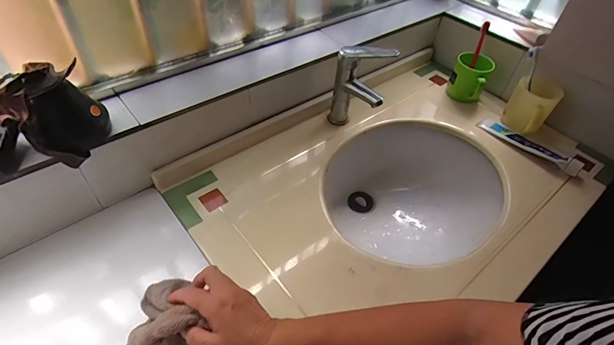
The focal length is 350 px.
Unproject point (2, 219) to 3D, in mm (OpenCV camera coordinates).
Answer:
(-475, 74, 549)

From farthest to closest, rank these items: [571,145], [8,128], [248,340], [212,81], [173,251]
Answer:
[173,251]
[571,145]
[212,81]
[8,128]
[248,340]

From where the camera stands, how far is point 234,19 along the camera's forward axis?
0.668 metres

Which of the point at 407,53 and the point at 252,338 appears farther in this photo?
the point at 407,53

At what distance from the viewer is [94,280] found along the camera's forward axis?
90.0 cm

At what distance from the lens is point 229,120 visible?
688mm

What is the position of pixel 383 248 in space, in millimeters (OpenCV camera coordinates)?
(171, 169, 785)

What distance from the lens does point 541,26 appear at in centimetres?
84.4

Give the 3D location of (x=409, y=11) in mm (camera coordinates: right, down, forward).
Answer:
(286, -451, 987)

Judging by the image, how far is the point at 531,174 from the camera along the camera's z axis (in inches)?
29.60

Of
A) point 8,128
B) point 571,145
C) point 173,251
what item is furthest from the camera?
point 173,251

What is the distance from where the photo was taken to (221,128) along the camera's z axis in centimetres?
69.9

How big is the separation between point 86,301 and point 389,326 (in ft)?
2.765

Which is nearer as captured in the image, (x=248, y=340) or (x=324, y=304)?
(x=248, y=340)

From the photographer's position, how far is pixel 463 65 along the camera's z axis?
0.820 metres

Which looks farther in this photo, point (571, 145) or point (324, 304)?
point (571, 145)

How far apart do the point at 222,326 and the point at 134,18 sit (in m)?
0.496

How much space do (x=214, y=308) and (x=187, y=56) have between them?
464 mm

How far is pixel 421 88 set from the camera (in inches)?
39.56

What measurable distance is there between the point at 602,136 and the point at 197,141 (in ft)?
3.171

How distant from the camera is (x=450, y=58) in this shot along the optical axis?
94.0 centimetres

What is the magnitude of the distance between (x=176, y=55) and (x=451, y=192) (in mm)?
675

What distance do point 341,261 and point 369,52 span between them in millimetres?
380
